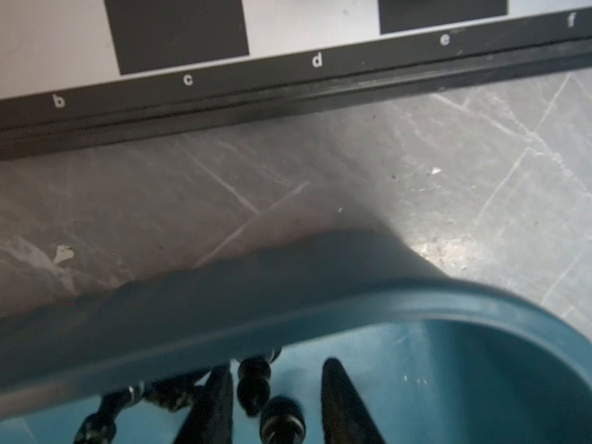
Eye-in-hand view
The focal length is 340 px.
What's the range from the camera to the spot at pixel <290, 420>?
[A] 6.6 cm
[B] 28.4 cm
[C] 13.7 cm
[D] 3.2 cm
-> [C]
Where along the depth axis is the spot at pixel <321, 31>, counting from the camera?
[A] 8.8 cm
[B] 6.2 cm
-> [A]
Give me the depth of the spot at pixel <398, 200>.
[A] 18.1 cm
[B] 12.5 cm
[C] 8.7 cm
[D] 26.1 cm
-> [B]
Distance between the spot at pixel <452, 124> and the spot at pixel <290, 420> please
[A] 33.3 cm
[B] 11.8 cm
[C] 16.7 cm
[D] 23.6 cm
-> [B]
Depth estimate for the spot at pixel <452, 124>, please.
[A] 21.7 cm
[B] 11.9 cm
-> [B]
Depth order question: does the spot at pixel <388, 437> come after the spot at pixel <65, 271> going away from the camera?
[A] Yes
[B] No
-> [A]
